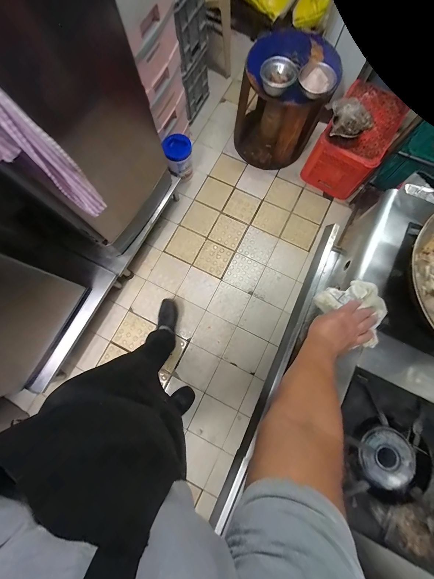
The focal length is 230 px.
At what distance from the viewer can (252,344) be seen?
1.300 metres

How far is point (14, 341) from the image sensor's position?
91.6 cm

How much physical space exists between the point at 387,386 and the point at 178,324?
989 millimetres

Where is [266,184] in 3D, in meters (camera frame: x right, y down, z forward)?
(0.324, -0.690, 1.510)

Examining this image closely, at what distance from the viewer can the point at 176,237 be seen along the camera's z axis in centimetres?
144.7

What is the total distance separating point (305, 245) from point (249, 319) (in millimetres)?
584

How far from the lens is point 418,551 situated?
17.50 inches

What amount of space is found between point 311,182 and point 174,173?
865 millimetres

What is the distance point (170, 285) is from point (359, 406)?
1.078 metres

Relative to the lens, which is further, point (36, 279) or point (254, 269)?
point (254, 269)

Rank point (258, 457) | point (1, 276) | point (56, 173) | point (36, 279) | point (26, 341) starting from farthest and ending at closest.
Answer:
point (26, 341), point (36, 279), point (1, 276), point (56, 173), point (258, 457)

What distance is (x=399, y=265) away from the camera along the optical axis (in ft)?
1.884

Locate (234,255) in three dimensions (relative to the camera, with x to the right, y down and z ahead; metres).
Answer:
(0.109, -0.208, 1.411)

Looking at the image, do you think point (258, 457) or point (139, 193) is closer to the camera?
point (258, 457)

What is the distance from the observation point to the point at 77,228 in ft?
3.286

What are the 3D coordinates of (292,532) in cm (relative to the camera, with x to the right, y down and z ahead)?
(5.5, 17.7, 16.8)

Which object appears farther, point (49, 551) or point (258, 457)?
point (258, 457)

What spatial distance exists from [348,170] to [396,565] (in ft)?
5.153

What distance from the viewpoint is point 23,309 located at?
0.883 meters

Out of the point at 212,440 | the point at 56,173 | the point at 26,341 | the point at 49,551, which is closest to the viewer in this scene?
the point at 49,551

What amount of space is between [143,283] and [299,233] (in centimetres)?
100.6

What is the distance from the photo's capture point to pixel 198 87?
147.7 centimetres

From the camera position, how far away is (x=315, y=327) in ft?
1.652
